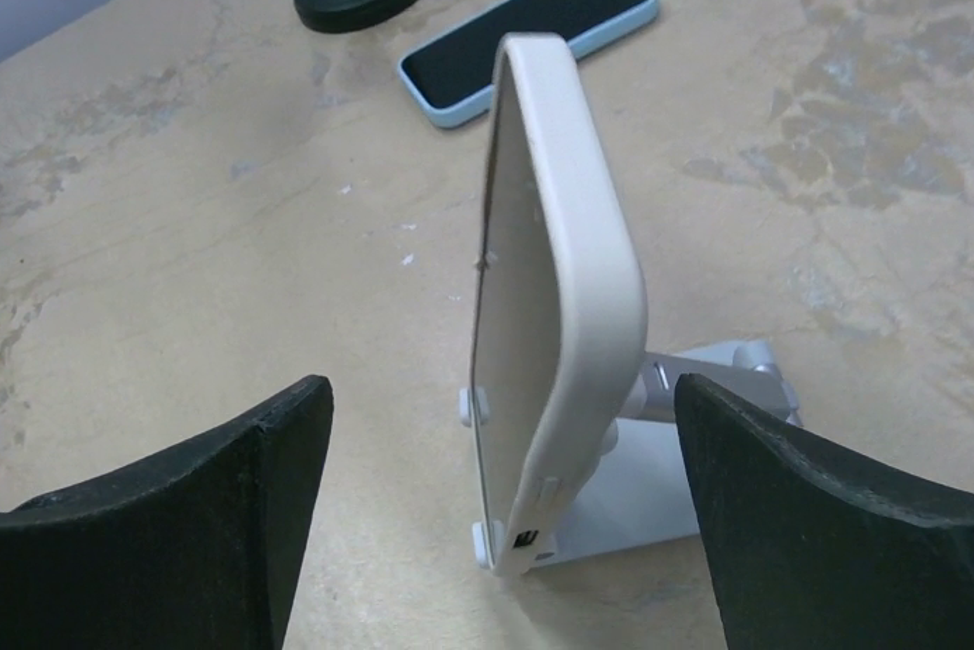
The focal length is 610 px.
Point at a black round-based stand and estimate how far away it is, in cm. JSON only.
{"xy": [347, 10], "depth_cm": 41.9}
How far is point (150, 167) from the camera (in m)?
0.402
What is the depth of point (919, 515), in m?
0.063
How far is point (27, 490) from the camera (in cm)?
28.8
